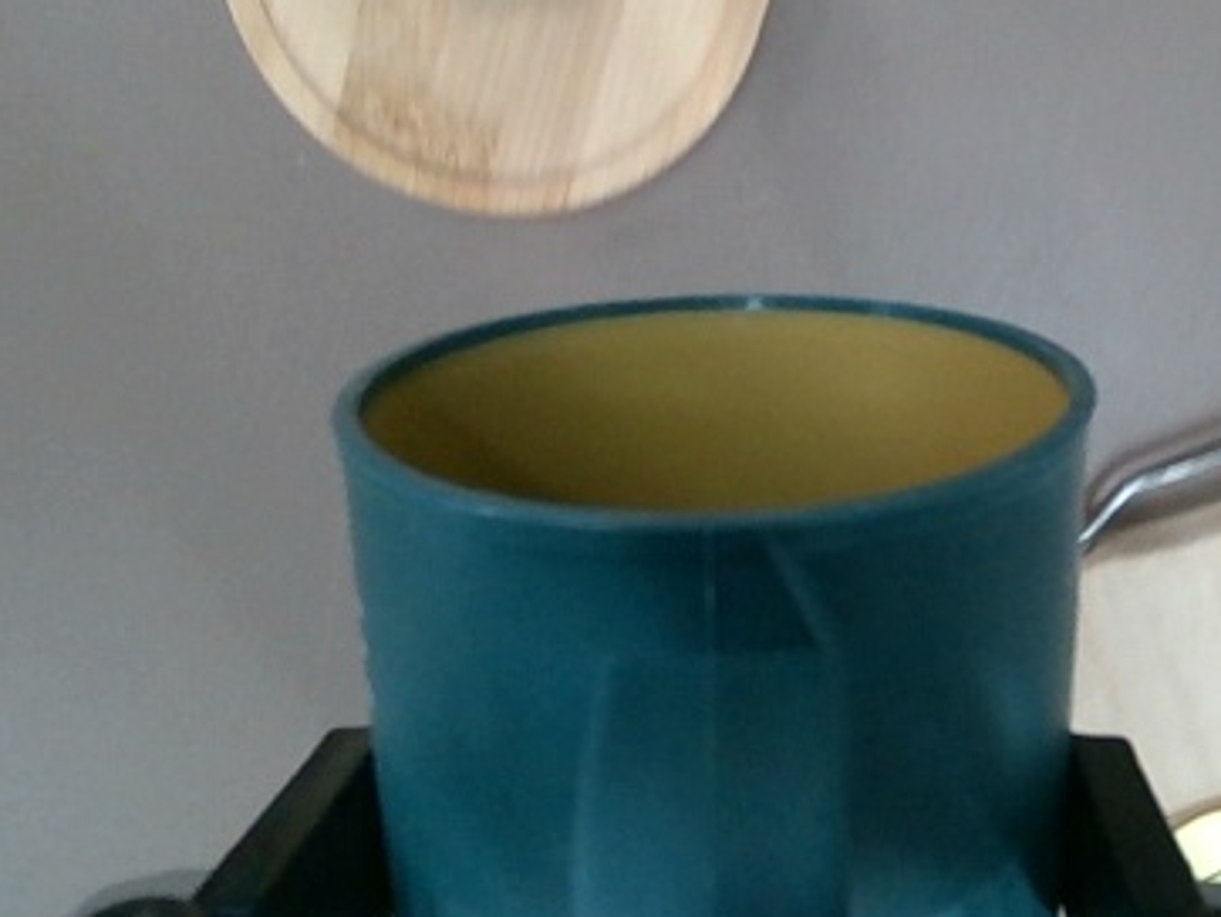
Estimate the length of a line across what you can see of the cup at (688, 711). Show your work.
Real size ~ 6.7 cm
Opposite edges: (372, 711), (1067, 711)
Apparent size = 1067 - 372 = 695 px
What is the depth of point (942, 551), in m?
0.11
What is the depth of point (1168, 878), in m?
0.12
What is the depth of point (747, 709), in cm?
10.1
